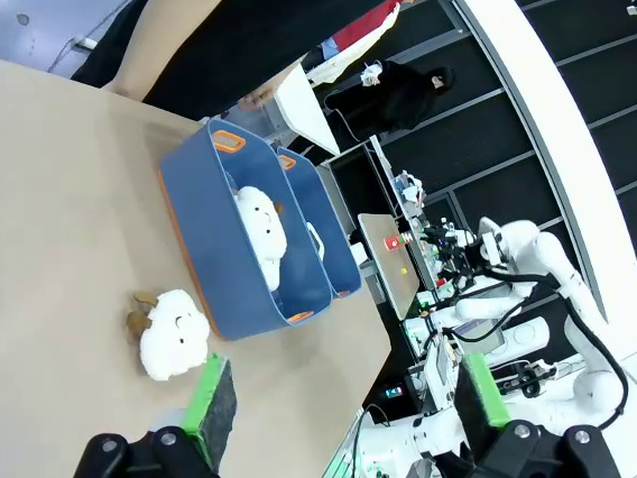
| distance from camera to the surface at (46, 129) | 33.9 cm |
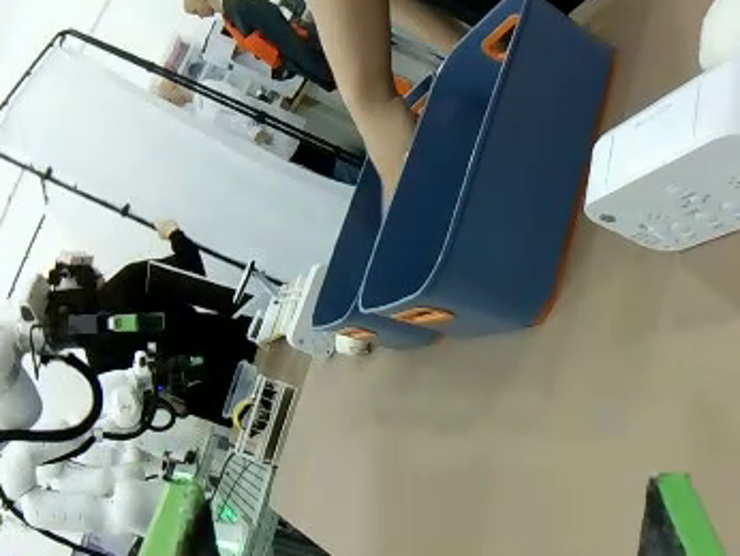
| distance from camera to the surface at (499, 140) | 54.4 cm |
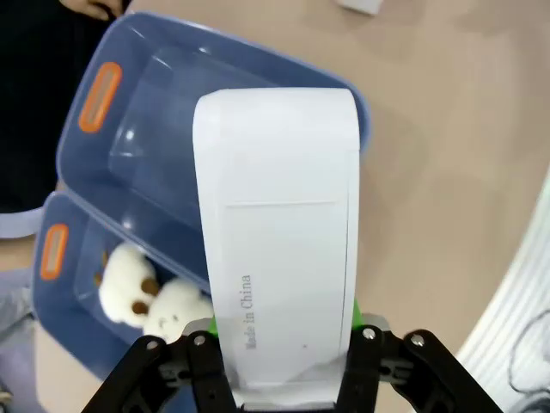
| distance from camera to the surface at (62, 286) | 35.9 cm |
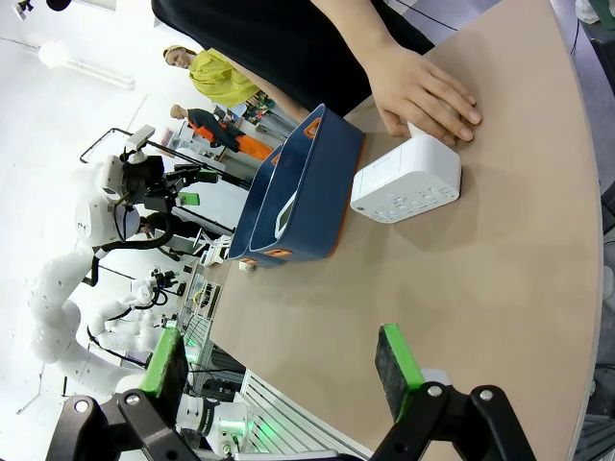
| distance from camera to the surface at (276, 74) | 73.2 cm |
